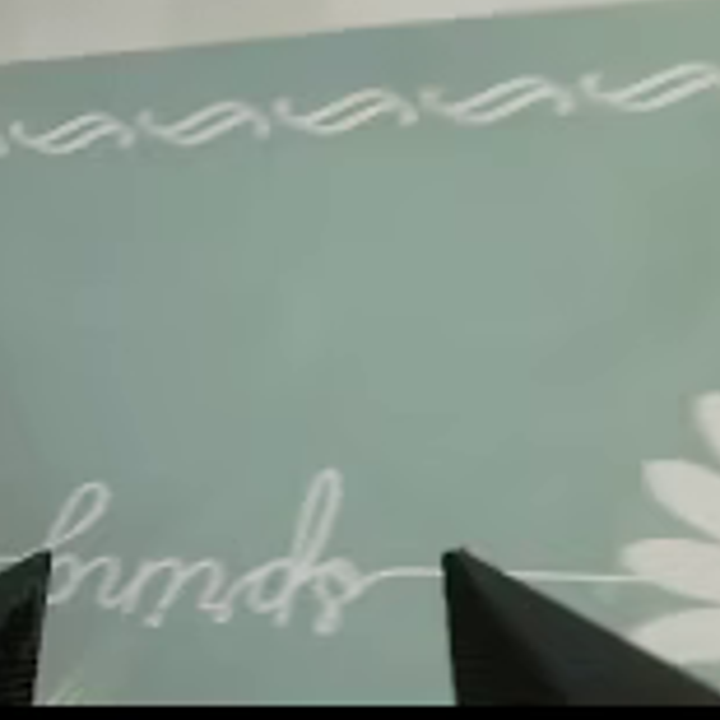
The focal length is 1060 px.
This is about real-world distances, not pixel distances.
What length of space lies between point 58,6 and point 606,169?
0.471 feet

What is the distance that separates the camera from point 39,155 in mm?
278

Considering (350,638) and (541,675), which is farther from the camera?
(350,638)

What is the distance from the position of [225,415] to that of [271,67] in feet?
0.295

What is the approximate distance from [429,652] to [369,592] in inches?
0.87

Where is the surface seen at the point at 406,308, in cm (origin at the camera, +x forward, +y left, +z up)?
(26.8, -1.1, 1.3)

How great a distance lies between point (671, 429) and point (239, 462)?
0.352 feet

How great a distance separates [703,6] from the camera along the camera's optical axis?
9.67 inches

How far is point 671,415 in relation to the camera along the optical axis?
26.1 cm

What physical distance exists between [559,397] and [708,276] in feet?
0.141

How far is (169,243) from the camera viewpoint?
0.904 ft

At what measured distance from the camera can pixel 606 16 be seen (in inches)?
9.81

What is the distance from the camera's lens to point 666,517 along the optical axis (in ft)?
0.873

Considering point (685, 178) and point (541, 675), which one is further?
point (685, 178)

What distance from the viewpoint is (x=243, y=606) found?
0.288 m

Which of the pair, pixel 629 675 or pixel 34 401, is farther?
pixel 34 401

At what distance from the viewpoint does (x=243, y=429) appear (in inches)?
11.01

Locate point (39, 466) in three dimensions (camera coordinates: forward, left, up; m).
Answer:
(0.292, 0.090, -0.030)

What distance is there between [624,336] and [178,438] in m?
0.116

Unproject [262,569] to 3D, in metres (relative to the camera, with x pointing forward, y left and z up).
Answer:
(0.285, 0.026, -0.056)

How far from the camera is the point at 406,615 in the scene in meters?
0.281
